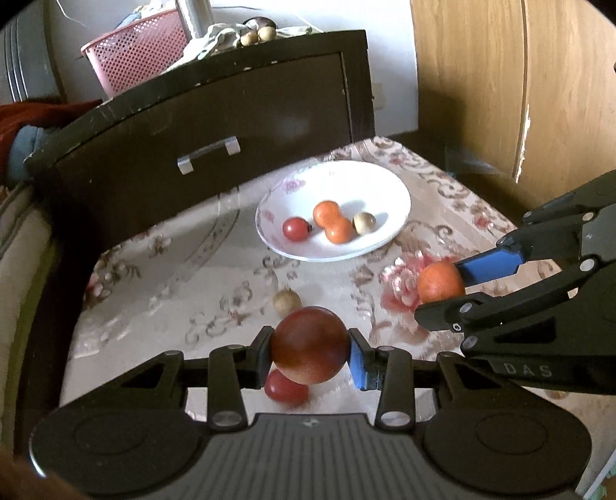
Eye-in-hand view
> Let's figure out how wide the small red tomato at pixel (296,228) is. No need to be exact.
Looks like 3 centimeters.
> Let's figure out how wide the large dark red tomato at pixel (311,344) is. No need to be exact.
Looks like 4 centimeters.
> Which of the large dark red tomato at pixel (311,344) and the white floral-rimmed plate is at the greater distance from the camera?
The white floral-rimmed plate is the farther one.
